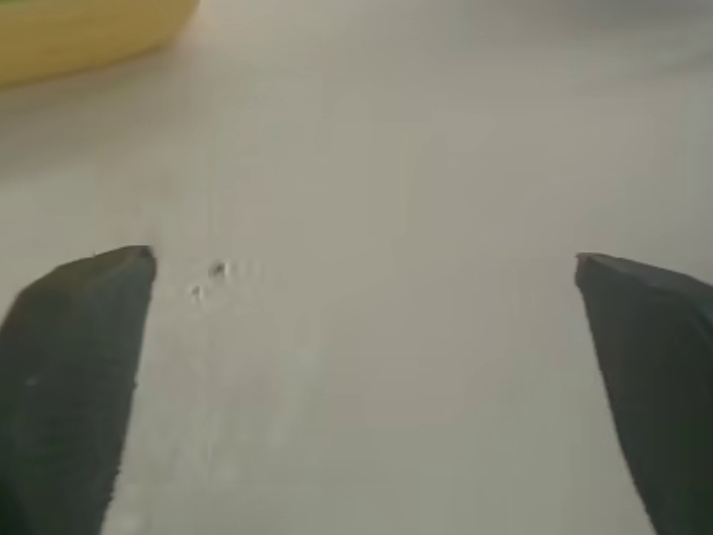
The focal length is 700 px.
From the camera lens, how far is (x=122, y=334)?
0.282ft

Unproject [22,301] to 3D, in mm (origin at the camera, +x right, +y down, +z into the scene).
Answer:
(-37, 4, 75)

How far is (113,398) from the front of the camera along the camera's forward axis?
0.082m

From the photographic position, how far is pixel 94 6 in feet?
0.758

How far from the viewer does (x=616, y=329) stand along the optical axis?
0.092 metres

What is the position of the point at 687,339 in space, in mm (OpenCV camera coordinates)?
(35, 8, 75)

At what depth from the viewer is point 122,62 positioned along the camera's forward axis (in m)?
0.269

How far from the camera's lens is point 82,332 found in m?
0.073

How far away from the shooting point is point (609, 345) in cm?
9.4

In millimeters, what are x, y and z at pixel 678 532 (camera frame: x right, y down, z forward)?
(34, 28, 75)

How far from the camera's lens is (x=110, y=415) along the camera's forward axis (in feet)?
0.262

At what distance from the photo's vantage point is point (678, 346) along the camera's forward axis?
0.076m

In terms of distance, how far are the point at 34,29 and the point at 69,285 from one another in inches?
7.28
